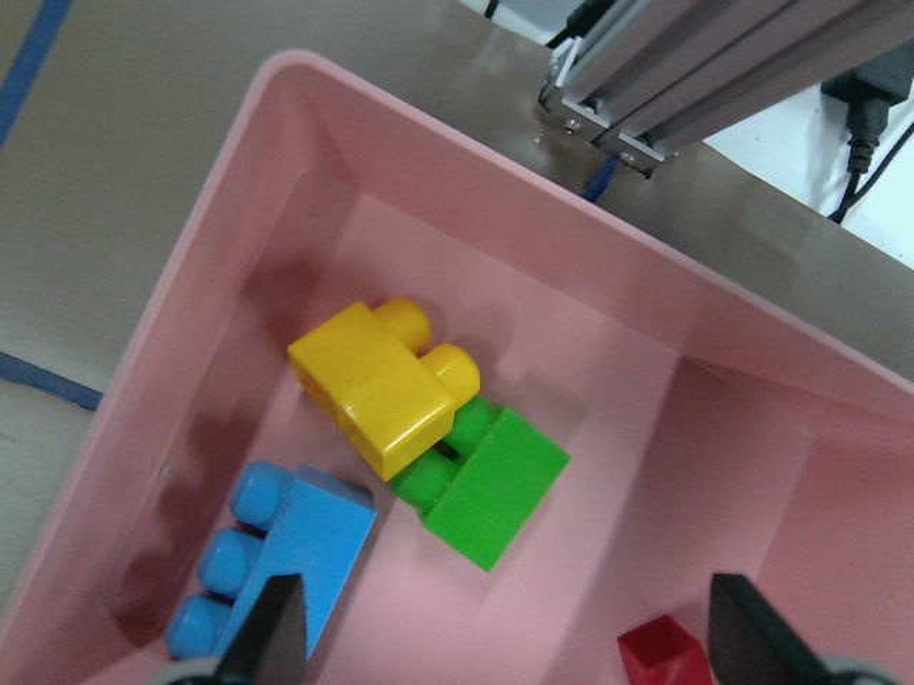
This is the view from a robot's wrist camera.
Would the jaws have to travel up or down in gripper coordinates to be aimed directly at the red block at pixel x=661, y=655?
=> down
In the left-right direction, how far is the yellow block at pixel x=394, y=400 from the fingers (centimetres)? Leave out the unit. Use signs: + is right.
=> -4.1
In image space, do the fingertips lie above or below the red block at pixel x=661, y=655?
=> above
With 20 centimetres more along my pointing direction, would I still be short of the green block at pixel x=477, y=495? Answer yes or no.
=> no
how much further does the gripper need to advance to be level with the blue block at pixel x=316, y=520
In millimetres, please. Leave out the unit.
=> 121
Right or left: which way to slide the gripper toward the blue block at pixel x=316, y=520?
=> left
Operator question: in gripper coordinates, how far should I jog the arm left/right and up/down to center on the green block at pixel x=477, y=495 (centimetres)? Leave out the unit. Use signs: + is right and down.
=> -0.6, 2.5
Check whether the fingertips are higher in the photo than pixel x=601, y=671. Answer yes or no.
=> yes
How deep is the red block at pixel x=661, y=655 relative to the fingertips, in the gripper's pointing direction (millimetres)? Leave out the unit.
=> 159
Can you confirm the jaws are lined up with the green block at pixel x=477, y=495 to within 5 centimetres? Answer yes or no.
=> yes
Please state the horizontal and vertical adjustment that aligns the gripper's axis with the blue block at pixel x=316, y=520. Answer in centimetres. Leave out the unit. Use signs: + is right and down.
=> -7.5, 3.2
